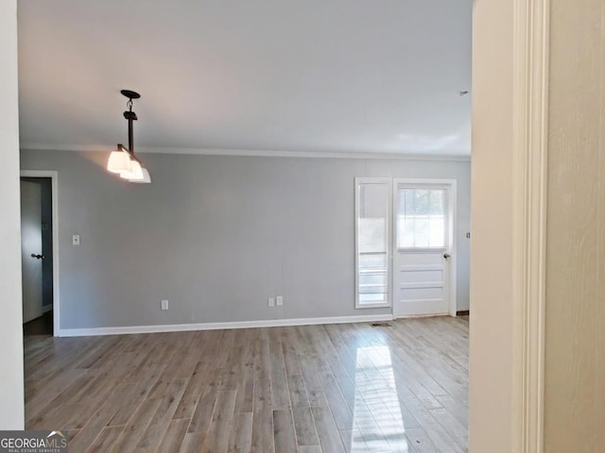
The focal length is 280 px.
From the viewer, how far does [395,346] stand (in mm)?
3381

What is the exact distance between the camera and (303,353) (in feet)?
10.6

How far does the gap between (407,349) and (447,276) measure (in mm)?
1770

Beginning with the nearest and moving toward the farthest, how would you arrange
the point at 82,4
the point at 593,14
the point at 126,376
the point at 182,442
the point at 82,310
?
1. the point at 593,14
2. the point at 82,4
3. the point at 182,442
4. the point at 126,376
5. the point at 82,310

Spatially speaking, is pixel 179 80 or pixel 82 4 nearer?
pixel 82 4

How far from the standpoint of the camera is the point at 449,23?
1466 millimetres

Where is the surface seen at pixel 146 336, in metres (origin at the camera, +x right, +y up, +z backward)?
(-2.07, -1.46, -3.72)

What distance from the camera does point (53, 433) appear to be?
132 centimetres

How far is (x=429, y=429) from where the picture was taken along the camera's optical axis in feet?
6.59

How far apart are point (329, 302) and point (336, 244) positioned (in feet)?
2.83

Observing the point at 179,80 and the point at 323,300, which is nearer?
the point at 179,80

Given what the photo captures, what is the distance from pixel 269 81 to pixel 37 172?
3.59m

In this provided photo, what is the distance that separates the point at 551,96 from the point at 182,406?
282cm

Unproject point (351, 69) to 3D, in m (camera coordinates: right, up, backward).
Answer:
(0.32, 1.05, -1.88)

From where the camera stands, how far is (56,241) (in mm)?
3695

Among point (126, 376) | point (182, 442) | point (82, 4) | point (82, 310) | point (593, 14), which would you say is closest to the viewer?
point (593, 14)

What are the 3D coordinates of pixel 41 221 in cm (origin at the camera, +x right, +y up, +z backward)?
(-432, 9, -466)

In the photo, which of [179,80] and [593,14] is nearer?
[593,14]

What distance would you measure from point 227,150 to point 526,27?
3.82 metres

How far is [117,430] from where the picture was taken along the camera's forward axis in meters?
2.00

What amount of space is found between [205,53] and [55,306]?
393cm

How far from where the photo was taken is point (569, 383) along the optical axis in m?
0.52

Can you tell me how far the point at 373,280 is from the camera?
4328 mm
